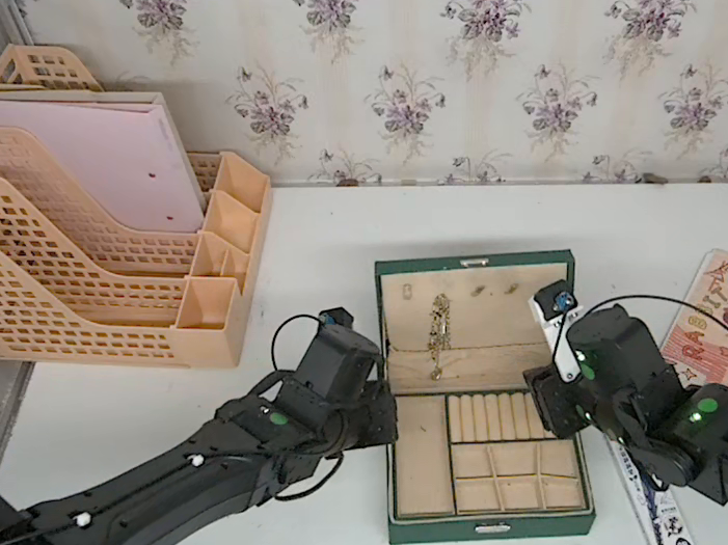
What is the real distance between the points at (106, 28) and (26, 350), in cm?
45.5
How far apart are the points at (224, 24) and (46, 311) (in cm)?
45.5
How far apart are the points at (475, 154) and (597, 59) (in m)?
0.243
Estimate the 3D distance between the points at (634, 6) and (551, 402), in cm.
60.4
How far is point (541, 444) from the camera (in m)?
0.885
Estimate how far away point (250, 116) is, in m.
1.178
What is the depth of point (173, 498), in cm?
51.6
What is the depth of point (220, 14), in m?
1.055
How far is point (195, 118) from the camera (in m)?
1.196
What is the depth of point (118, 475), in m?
0.518
